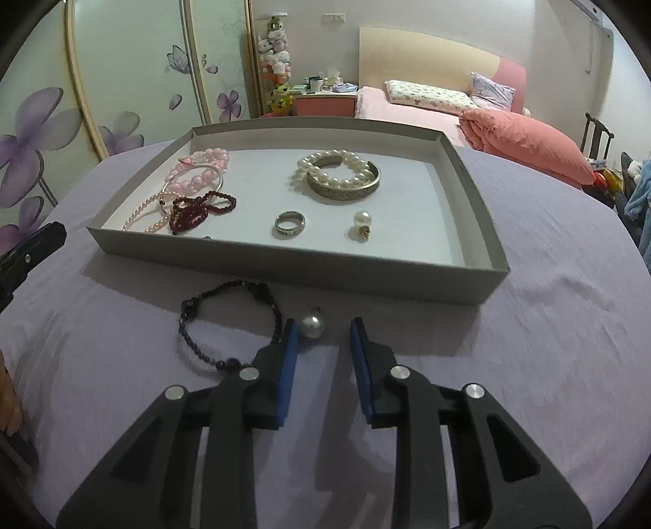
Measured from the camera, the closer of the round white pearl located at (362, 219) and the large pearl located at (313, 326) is the large pearl.
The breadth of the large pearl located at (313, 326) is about 1.4 centimetres.
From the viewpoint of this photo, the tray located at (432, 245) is 16.6 centimetres away.
